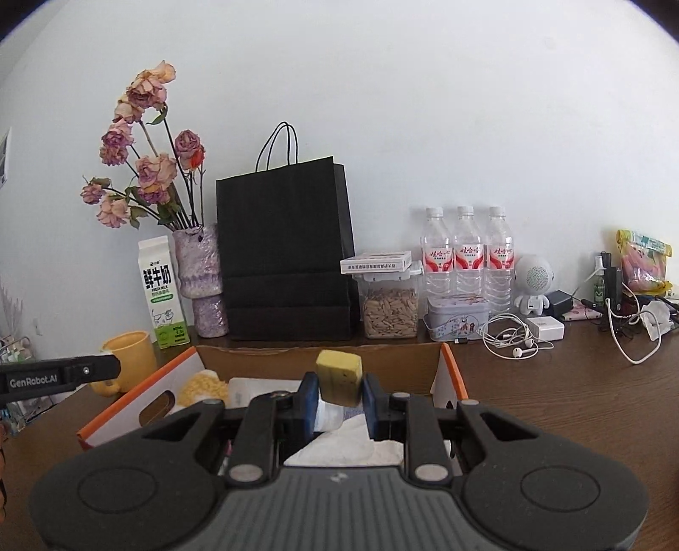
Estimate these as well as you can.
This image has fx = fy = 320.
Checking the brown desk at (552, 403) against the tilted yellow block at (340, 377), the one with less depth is the tilted yellow block.
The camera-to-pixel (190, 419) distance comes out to 7.7 centimeters.
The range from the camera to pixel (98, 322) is 88.2 centimeters.
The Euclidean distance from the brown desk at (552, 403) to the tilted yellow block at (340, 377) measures 31.3 centimeters.
